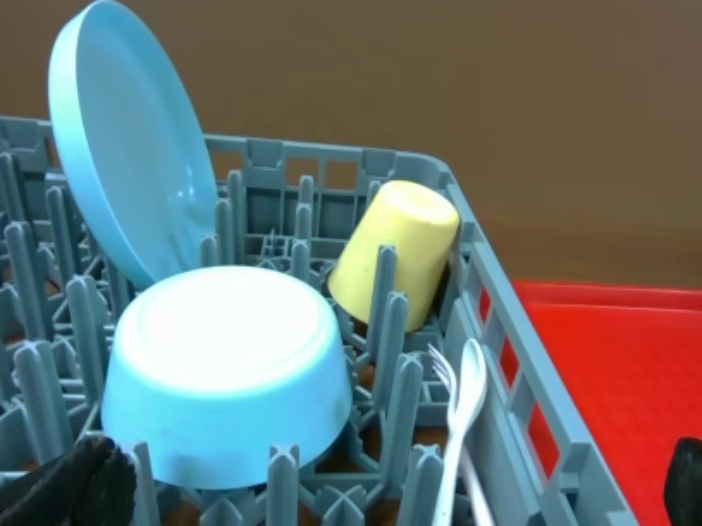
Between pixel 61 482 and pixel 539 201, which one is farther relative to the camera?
pixel 539 201

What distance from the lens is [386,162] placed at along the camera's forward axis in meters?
0.480

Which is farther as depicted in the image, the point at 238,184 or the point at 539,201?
the point at 539,201

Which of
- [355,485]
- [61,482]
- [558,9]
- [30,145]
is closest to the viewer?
[61,482]

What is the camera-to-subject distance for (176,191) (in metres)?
0.424

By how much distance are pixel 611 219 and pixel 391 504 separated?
0.495 meters

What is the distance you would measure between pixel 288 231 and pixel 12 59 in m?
0.315

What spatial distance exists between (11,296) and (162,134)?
147 mm

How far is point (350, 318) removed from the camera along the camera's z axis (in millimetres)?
382

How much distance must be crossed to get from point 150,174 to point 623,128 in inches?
18.96

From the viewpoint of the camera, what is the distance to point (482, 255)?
0.325 meters

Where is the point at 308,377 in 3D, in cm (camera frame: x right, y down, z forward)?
(-1.7, 4.8, 23.7)

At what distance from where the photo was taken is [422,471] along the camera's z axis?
197 millimetres

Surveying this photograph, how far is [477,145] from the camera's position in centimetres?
59.6

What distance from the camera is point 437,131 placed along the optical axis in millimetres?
589

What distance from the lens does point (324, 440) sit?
249mm

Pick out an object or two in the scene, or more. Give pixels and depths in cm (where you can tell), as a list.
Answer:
- rack (539, 423)
- red tray (675, 372): 39.7 cm

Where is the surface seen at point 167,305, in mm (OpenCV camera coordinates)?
(-82, 19, 261)
